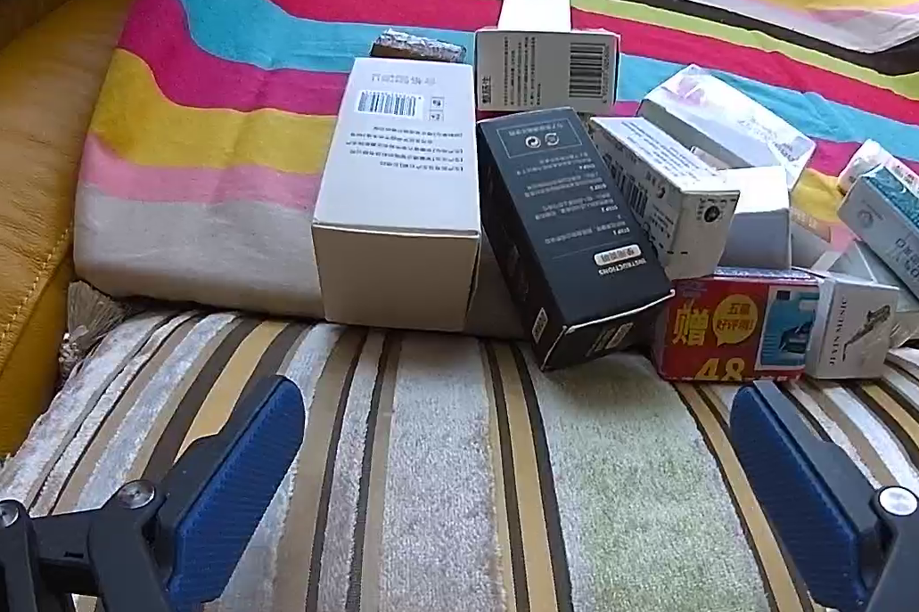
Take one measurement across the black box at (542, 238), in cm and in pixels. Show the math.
Actual span ≈ 4.6 cm
Endpoints: (496, 257), (626, 205)
Apparent span = √((626 - 496)² + (257 - 205)²) = 140 px
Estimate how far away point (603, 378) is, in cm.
17.6
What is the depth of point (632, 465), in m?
0.138
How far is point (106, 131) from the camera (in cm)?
19.9
